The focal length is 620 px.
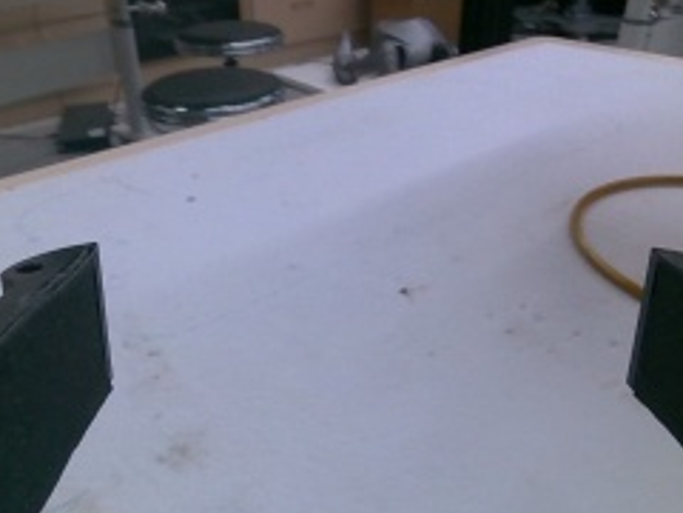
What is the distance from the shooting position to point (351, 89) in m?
0.591

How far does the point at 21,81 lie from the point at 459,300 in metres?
1.780

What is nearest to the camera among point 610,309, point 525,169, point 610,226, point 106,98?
point 610,309

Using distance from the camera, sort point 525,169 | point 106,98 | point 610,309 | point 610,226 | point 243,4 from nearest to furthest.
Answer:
point 610,309
point 610,226
point 525,169
point 106,98
point 243,4

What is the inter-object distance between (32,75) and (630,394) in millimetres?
1871

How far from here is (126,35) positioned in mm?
1872

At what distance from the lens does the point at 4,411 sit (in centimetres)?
6.6

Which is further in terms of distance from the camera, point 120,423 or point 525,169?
point 525,169

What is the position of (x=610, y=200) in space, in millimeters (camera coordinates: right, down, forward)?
(156, -33, 368)

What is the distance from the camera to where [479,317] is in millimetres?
272

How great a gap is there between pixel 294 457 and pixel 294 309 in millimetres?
83

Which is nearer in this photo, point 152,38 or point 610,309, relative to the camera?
point 610,309

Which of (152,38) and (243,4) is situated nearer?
(152,38)

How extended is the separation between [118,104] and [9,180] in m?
2.214

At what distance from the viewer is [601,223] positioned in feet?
1.133

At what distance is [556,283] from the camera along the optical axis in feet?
0.969

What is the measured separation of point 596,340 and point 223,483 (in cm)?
16.0

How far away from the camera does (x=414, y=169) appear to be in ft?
1.335

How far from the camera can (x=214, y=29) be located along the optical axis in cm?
179.0

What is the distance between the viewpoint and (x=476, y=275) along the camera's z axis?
30.2 cm

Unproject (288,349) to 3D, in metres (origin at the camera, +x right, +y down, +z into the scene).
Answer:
(-0.022, 0.038, 0.254)

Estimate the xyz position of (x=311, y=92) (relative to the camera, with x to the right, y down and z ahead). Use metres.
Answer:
(-0.132, -0.706, 2.650)

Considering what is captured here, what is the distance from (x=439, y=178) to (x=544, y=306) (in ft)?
0.464
